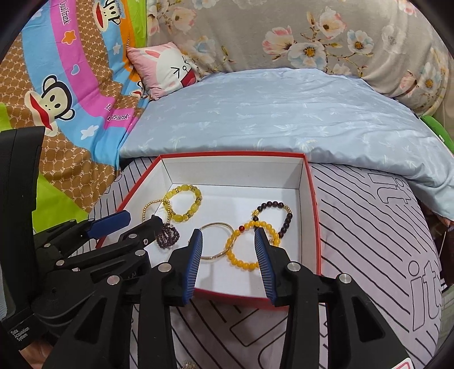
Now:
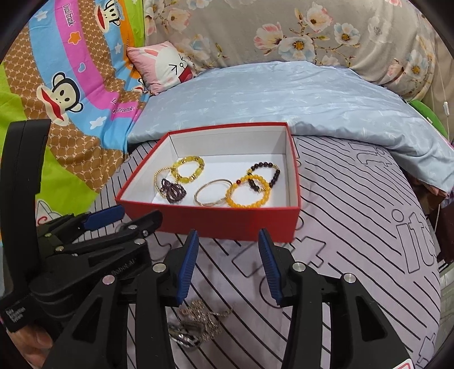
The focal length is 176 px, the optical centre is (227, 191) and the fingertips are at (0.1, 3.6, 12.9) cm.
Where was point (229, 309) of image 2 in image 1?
out of view
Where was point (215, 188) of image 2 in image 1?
[214, 233]
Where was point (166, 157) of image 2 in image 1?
[159, 184]
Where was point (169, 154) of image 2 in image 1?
[162, 181]
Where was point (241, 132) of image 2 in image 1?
[248, 162]
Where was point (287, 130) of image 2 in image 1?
[305, 163]
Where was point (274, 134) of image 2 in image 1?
[288, 166]
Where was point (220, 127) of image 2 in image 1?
[223, 154]
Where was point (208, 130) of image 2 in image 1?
[208, 156]
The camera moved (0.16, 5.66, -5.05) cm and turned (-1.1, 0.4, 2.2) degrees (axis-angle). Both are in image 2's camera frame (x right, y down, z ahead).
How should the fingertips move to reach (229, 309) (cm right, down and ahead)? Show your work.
Match in image 1: out of view, so can't triangulate
Depth by eye ≈ 15.4 cm
Right of the camera ≈ 0.1 cm
Down from the camera ≈ 12.4 cm
From the fingertips = (right, down, depth) − fingertips = (0.1, 12.4, 15.4) − (0.1, 3.6, 12.9) = (0.0, 8.8, 2.5) cm
Between the fingers? no
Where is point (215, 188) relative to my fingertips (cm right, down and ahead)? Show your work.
Match in image 1: (214, 233)
Lens distortion: small
Corrected for the turn = (214, 233) rotated by (1.1, -0.4, -2.2) degrees = (214, 230)
Shift in y = 230 − 188 = 42 px
Pixels from centre = 230 − 191 = 39 px
Depth = (focal length × move down − pixels from centre × move ahead) ÷ shift = (176 × 5.66 − 39 × (-5.05)) ÷ 42 = (996.16 − (-196.95)) ÷ 42 = 1193.11 ÷ 42 = 28.4 cm
Right of the camera ≈ -2.0 cm
Down from the camera ≈ -0.3 cm
From the fingertips = (right, down, depth) − fingertips = (-2.0, -0.3, 28.4) − (0.1, 3.6, 12.9) = (-2.1, -3.9, 15.5) cm
Between the fingers? no
